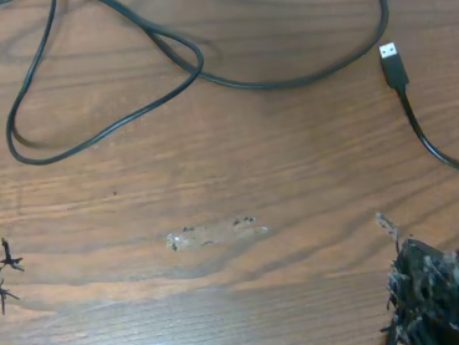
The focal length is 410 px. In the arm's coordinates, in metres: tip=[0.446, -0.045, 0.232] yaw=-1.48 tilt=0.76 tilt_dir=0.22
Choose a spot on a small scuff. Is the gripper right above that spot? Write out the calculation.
Small scuff: pixel (199, 237)
Where the gripper would land: (219, 275)
Offset right in the picture ≈ -0.015 m
Offset up in the picture ≈ 0.030 m
Picture right, in the arm's axes = (cos(yaw), sin(yaw)) = (cos(-1.48), sin(-1.48)) = (0.091, -0.996)
Picture up, in the arm's axes = (-sin(yaw), cos(yaw)) = (0.996, 0.091)
Move = offset right * picture right + offset up * picture up = -0.015 * (0.091, -0.996) + 0.030 * (0.996, 0.091) = (0.029, 0.018) m
Goal = tip + move = (0.446, -0.045) + (0.029, 0.018) = (0.475, -0.027) m
Length of the move = sqrt(0.029^2 + 0.018^2) = 0.034 m
Lined up (within 0.02 m)? 0.034 >= 0.02, so no
